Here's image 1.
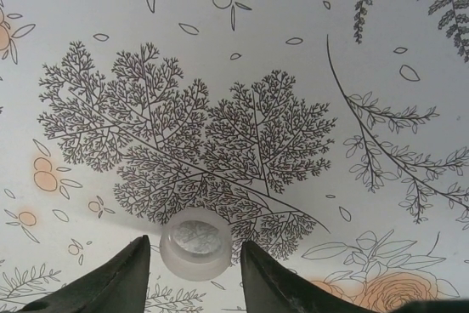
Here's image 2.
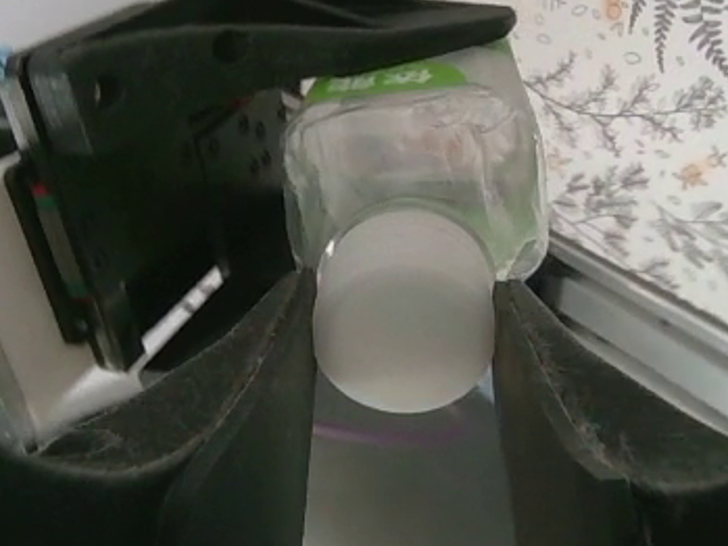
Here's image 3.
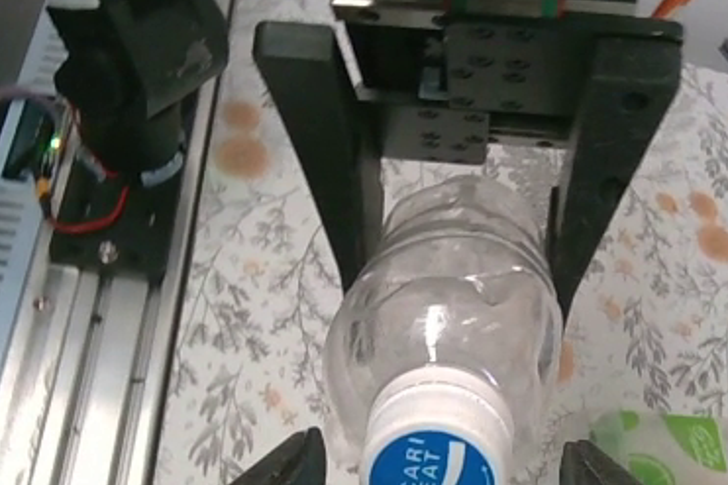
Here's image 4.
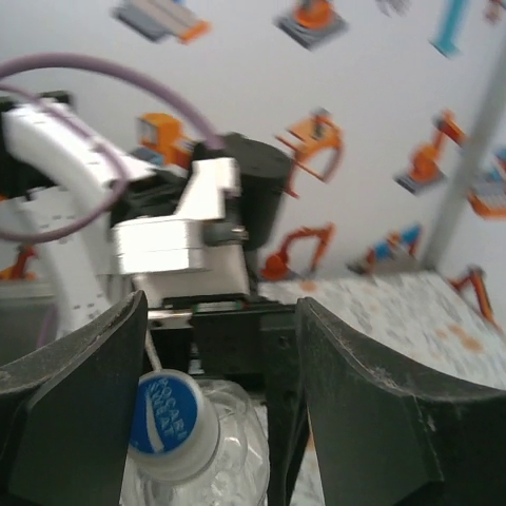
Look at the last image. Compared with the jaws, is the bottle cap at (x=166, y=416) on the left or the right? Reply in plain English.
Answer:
Left!
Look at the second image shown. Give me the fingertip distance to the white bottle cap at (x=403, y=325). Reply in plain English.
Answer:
Around 0.010 meters to the white bottle cap at (x=403, y=325).
